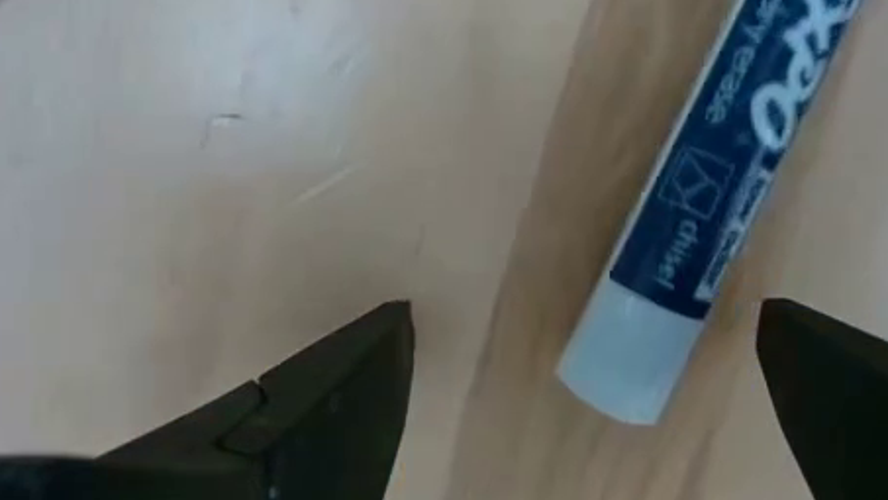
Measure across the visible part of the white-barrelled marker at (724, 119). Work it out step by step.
Physical size ≈ 1.7 cm
Opposite edges: (688, 102), (785, 149)
Apparent size = √((785 − 688)² + (149 − 102)²) = 108 px
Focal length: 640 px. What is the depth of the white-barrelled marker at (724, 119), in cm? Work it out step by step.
Depth = focal length × physical size / apparent size = 640 × 1.7 / 108 = 10.1 cm
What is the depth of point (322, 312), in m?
0.12
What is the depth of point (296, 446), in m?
0.06
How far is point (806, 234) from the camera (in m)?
0.12
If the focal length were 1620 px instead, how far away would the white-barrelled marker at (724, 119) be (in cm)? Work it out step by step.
Depth = focal length × physical size / apparent size = 1620 × 1.7 / 108 = 25.5 cm
